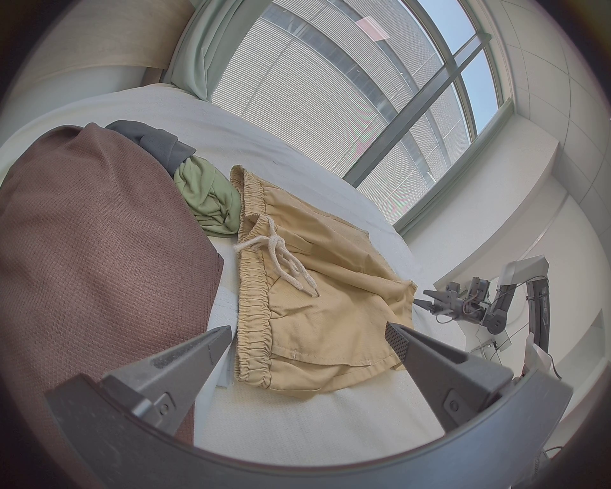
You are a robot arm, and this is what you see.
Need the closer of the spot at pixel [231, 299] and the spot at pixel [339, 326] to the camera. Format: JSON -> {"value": "spot at pixel [231, 299]"}
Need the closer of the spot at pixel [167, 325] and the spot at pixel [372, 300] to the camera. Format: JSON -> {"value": "spot at pixel [167, 325]"}
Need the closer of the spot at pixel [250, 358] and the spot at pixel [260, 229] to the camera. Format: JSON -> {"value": "spot at pixel [250, 358]"}
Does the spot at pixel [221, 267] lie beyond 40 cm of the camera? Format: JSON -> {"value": false}
